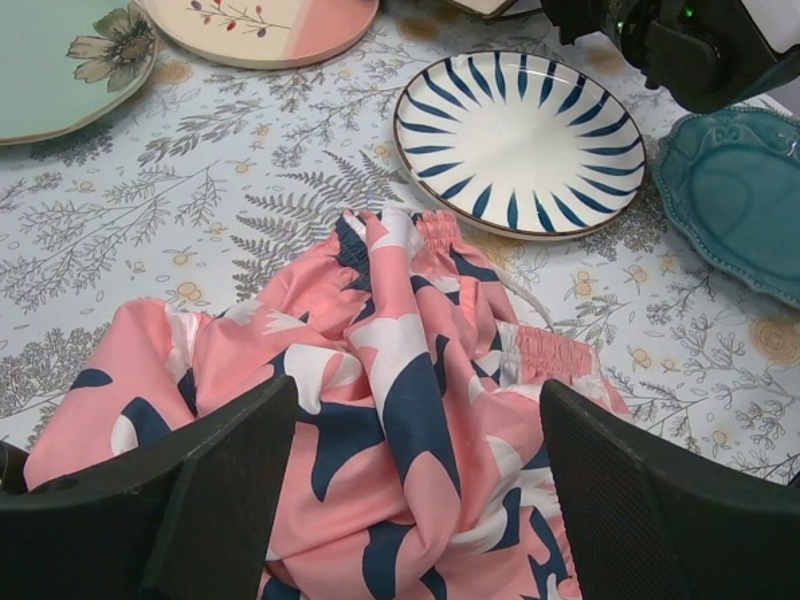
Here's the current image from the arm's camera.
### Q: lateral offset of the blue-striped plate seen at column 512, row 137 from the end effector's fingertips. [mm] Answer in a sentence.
With respect to the gripper tips, the lateral displacement of the blue-striped plate seen at column 512, row 137 is 75 mm to the right.

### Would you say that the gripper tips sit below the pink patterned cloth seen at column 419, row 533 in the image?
No.

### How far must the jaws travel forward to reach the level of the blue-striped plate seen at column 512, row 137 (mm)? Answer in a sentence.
The gripper's remaining advance to be level with the blue-striped plate seen at column 512, row 137 is 310 mm.

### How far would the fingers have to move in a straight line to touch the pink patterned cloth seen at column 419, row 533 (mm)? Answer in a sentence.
The separation between the fingertips and the pink patterned cloth measures 63 mm.

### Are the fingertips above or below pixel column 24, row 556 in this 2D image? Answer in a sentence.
The fingertips appear above pixel column 24, row 556 in the 2D image.

